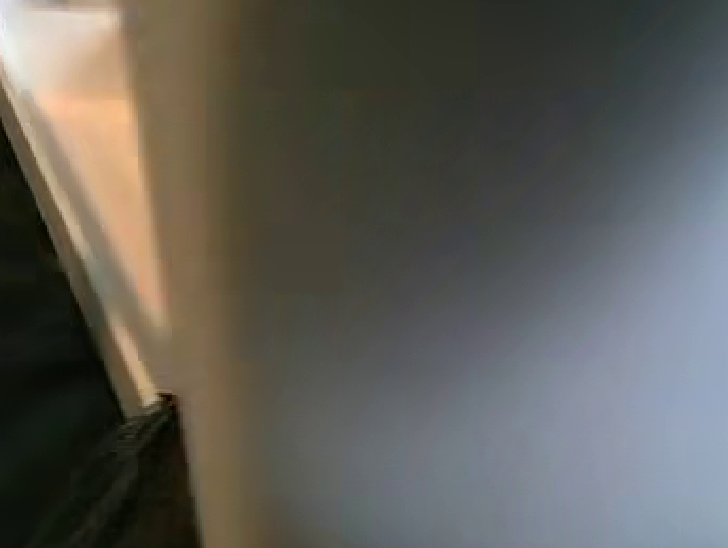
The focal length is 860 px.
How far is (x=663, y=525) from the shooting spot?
0.190 feet

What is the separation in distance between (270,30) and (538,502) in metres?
0.04

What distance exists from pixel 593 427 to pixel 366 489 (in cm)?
1.6

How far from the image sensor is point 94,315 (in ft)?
0.75

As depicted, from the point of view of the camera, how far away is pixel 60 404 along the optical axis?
209mm

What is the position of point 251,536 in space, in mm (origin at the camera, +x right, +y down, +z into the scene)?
(-8, 20, 65)

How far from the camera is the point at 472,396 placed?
0.05 meters

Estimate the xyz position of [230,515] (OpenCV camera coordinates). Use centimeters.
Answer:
(-1.0, 1.8, 6.6)

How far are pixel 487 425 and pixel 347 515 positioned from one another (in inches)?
0.49

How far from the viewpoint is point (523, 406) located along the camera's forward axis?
0.173ft

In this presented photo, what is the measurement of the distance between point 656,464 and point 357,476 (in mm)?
20

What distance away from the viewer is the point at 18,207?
27.3 centimetres

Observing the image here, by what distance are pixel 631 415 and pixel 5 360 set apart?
0.20 metres

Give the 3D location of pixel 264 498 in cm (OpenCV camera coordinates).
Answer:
(-0.7, 1.6, 6.3)

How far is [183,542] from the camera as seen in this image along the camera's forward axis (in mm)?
67

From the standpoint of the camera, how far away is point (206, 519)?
0.07 meters

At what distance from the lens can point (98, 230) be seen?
244mm
